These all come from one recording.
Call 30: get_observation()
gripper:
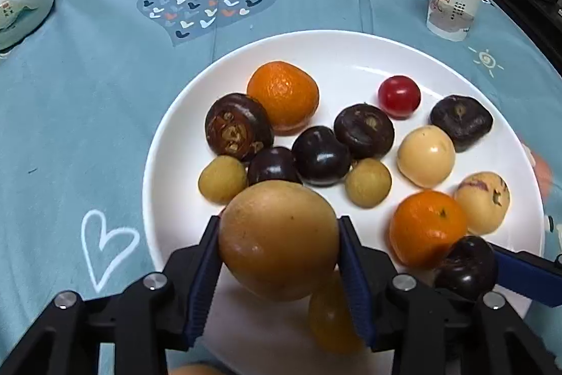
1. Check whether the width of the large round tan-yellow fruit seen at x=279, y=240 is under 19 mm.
No.
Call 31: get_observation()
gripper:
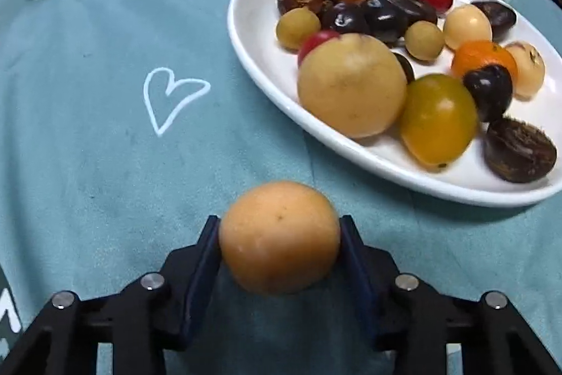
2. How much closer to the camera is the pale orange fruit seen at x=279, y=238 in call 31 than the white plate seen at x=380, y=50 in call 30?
143 mm.
